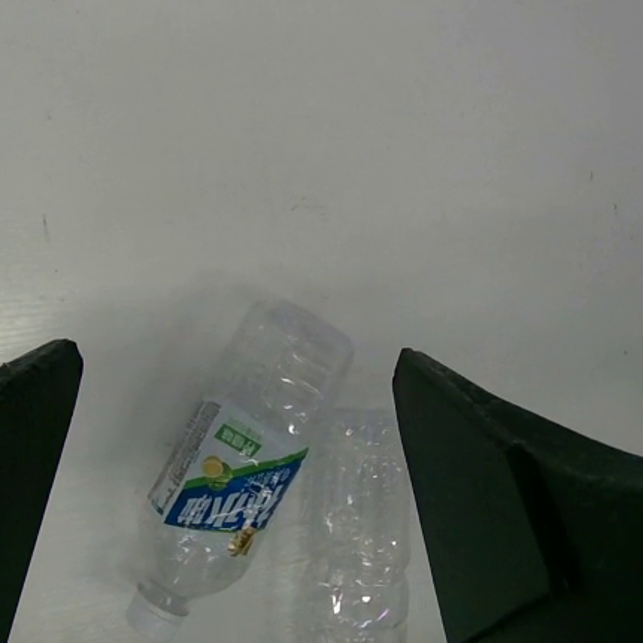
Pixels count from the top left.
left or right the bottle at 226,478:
Left
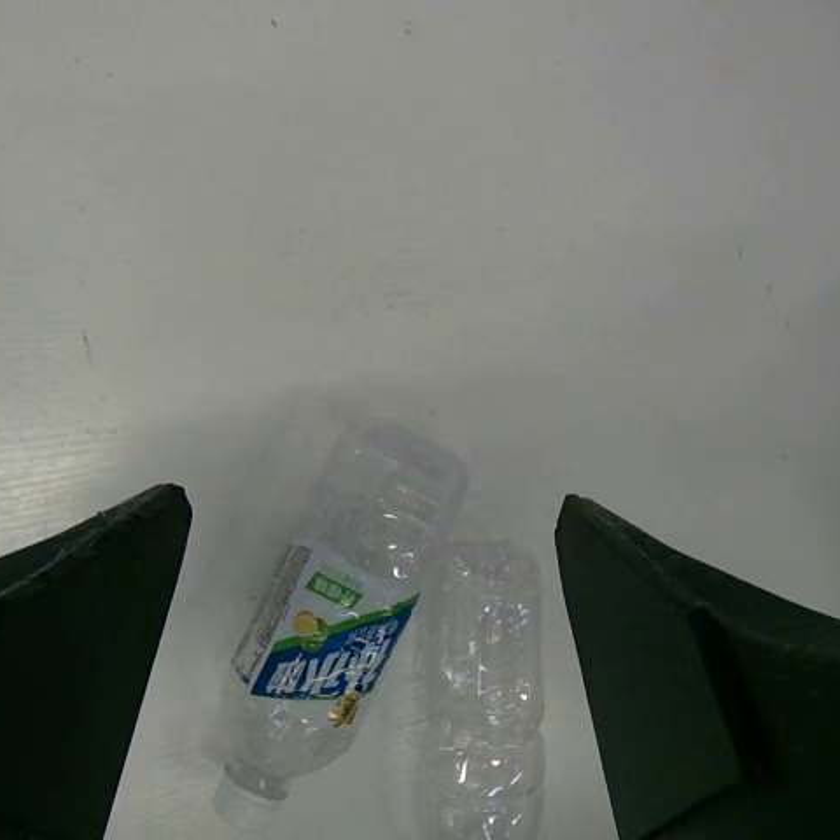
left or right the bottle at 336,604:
Left
